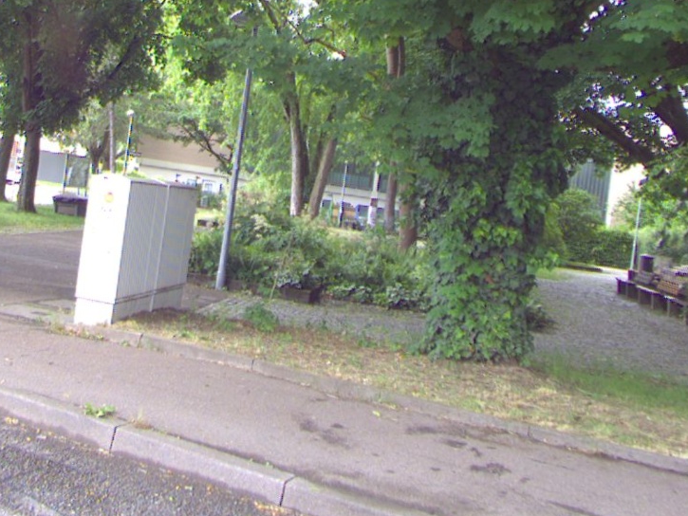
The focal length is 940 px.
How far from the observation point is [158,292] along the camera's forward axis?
30.7ft

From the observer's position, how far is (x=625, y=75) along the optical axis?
27.2 ft

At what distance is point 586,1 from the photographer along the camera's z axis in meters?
8.45

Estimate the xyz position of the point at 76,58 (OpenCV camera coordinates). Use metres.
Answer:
(-7.33, -5.26, 24.68)

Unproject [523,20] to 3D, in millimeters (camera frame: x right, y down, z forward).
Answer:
(1195, -1560, 6560)

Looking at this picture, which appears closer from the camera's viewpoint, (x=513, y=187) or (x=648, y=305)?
(x=513, y=187)

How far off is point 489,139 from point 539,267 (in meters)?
1.61

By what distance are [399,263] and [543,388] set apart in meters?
11.1

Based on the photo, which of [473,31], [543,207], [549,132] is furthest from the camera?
[549,132]

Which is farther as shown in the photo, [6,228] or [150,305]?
[6,228]

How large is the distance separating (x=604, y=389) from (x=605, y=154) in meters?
25.3

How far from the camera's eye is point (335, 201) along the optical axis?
230 feet

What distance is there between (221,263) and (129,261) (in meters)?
6.50

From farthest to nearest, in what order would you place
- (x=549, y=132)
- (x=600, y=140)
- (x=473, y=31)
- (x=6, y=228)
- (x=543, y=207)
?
(x=600, y=140), (x=6, y=228), (x=549, y=132), (x=543, y=207), (x=473, y=31)

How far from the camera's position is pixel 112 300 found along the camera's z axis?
8.18 metres

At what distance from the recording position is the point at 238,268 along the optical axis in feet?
48.5

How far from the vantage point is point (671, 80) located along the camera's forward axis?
28.3 feet

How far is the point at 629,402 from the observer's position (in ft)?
28.9

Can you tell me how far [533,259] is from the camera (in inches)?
348

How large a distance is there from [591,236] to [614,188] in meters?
22.2

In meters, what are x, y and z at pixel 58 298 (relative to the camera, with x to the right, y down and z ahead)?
(-3.32, 0.47, 10.63)

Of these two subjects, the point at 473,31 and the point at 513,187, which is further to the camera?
the point at 513,187

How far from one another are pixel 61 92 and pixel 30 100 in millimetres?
890
